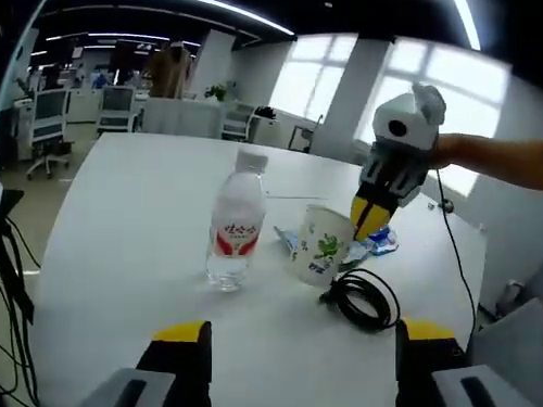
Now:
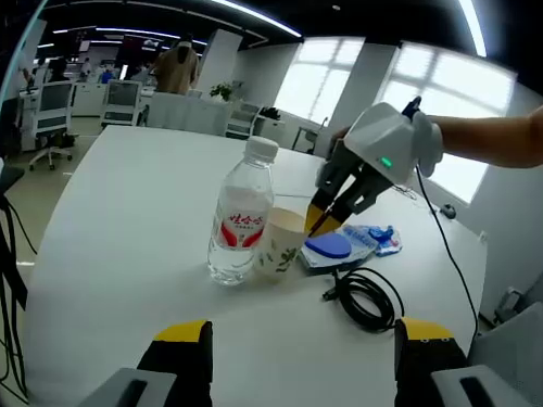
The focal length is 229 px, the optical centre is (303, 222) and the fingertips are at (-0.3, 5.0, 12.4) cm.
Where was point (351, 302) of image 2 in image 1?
[347, 303]
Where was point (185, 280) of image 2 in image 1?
[184, 287]
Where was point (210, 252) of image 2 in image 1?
[207, 260]
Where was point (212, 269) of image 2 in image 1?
[210, 277]
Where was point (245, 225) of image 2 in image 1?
[240, 234]
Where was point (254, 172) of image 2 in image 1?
[246, 182]
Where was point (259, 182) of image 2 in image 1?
[251, 192]
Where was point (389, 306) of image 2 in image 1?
[385, 306]
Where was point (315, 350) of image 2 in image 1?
[312, 351]
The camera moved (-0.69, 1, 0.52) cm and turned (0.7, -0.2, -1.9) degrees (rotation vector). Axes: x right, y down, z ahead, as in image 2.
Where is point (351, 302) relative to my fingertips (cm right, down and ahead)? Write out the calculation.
Same point in image 1: (347, 303)
Lens distortion: small
Corrected for the turn = (347, 303) rotated by (-0.7, 0.2, 1.9) degrees = (345, 308)
Shift in x = 345 - 351 = -6 px, too small to triangulate
Estimated depth ~ 29.9 cm
Right of the camera ~ 6.7 cm
Down from the camera ~ 11.0 cm
Offset = (right, down, depth) - fingertips = (6.7, 11.0, 29.9) - (-0.3, 5.0, 12.4) = (7.0, 6.0, 17.5) cm
Between the fingers? no
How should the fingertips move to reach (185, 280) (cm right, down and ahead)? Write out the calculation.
Same point in image 1: (184, 287)
Lens distortion: too large to triangulate
Estimated depth ~ 24.3 cm
Right of the camera ~ -14.3 cm
Down from the camera ~ 7.0 cm
Offset = (right, down, depth) - fingertips = (-14.3, 7.0, 24.3) - (-0.3, 5.0, 12.4) = (-14.0, 2.0, 11.9) cm
Between the fingers? no
